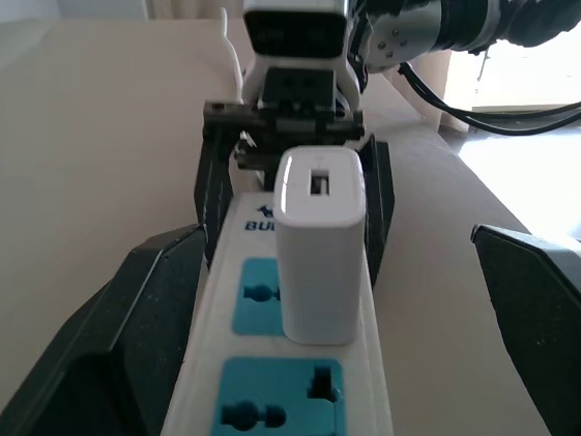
foreground pick, pixel [425, 151] vs pixel [34, 212] = pixel [34, 212]
sensor-to-pixel [193, 237] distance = 9.7 centimetres
camera range to pixel [287, 419] = 10.7 centimetres
farther item, pixel [178, 352] vs pixel [249, 256] = pixel [249, 256]
pixel [399, 125] z-depth = 33.3 centimetres
direct distance pixel [34, 212]–pixel [178, 352] = 20.6 centimetres
